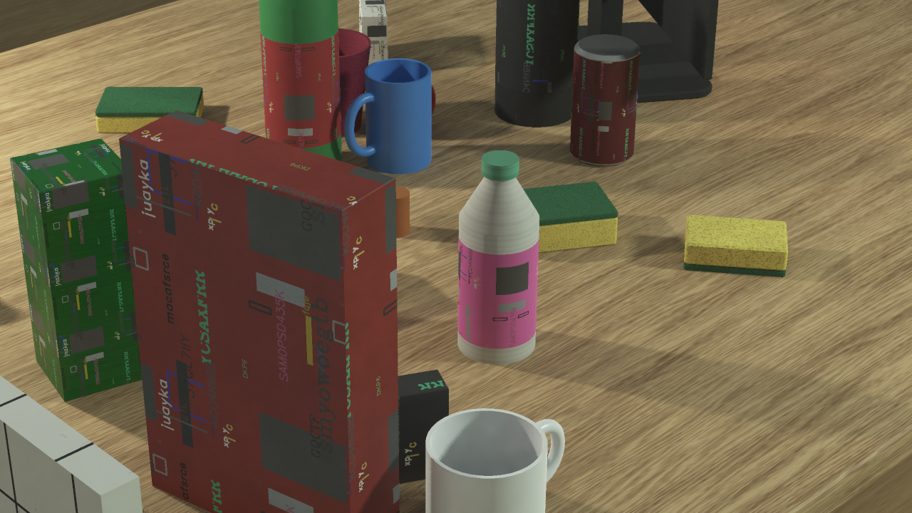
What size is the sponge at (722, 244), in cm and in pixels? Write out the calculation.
Real size ~ 9.2 cm
Edges: (685, 242), (787, 249)
Size in the image = sqrt((787 - 685)**2 + (249 - 242)**2) = 102 px
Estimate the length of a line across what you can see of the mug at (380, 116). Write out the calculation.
Real size ~ 8.9 cm
Edges: (345, 116), (430, 116)
Size in the image = 430 - 345 = 85 px
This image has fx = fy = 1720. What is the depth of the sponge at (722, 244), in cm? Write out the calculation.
Depth = focal length * real size / size in the image = 1720 * 9.2 / 102 = 155.1 cm
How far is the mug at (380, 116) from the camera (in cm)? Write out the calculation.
Depth = focal length * real size / size in the image = 1720 * 8.9 / 85 = 180.1 cm
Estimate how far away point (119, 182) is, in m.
1.312
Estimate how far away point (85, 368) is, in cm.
136.8
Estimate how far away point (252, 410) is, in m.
1.172
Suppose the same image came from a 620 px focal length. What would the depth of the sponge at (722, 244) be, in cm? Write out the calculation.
Depth = focal length * real size / size in the image = 620 * 9.2 / 102 = 55.9 cm
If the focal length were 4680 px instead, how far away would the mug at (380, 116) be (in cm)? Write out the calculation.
Depth = focal length * real size / size in the image = 4680 * 8.9 / 85 = 490.0 cm
